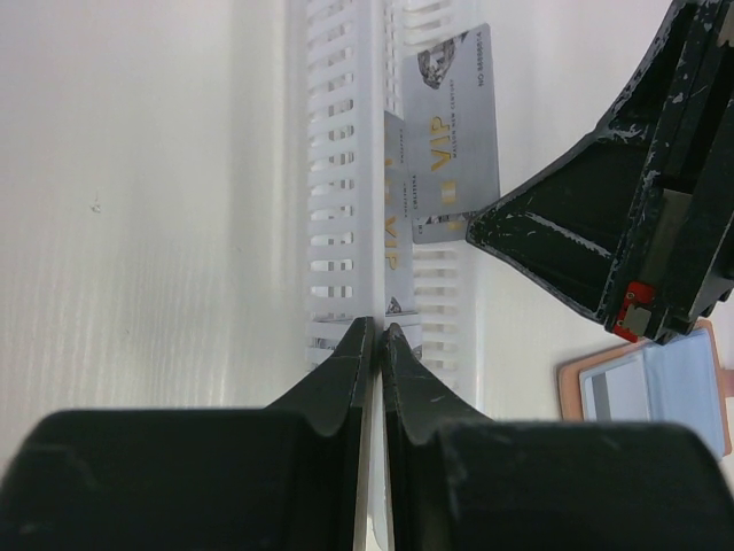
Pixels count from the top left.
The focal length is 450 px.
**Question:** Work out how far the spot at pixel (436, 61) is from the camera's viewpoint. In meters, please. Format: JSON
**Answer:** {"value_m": 0.226}

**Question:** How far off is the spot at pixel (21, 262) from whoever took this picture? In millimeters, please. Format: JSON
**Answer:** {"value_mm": 176}

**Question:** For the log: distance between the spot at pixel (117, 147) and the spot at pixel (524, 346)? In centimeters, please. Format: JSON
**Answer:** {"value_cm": 23.9}

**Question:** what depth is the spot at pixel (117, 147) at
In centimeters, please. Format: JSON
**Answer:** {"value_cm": 19.0}

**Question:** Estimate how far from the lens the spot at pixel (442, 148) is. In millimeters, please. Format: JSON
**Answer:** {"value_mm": 228}

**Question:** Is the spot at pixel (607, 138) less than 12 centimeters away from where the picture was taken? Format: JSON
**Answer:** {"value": false}

